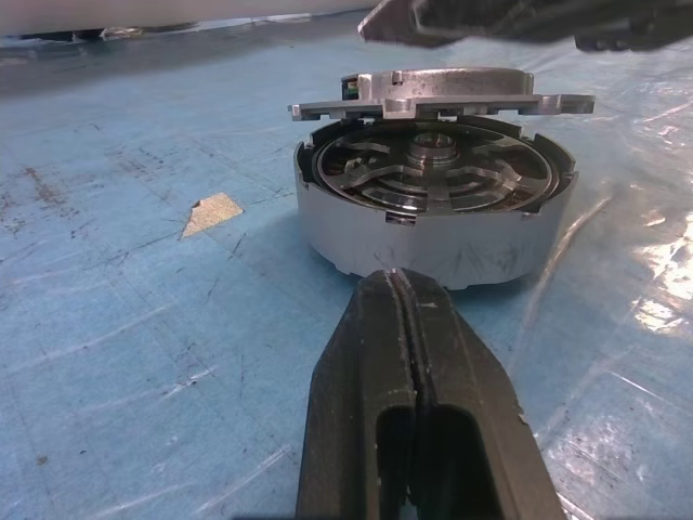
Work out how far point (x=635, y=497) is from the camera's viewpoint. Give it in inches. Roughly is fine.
about 3 in
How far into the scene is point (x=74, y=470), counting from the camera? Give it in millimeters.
about 91 mm
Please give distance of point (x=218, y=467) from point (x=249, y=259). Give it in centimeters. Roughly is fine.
about 8 cm
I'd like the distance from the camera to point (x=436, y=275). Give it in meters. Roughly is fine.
about 0.12 m
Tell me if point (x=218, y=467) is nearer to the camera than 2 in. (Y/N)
N
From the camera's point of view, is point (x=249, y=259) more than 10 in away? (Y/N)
N
